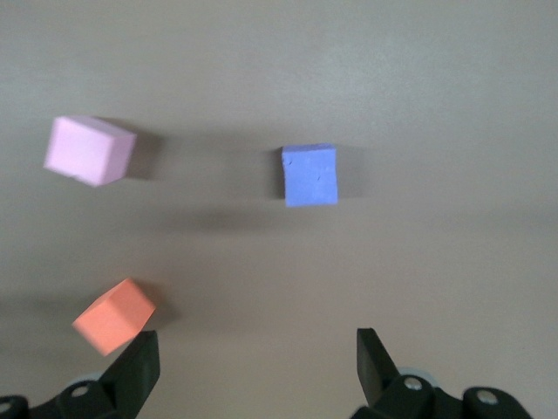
Operator: Relative to the orange block at [111, 322], is the light blue block at [309, 165] on the left or the right in the image?
a) right
b) left
Robot: a
Operator: Which way does the orange block at [111, 322] have to go in the picture to reach the pink block at [90, 150]? Up or down?
a) up
b) down
Robot: a
Operator: Keeping the pink block at [90, 150] where it is, which way must the light blue block at [309, 165] be moved to reach it, right or left?
a) left
b) right
Robot: a
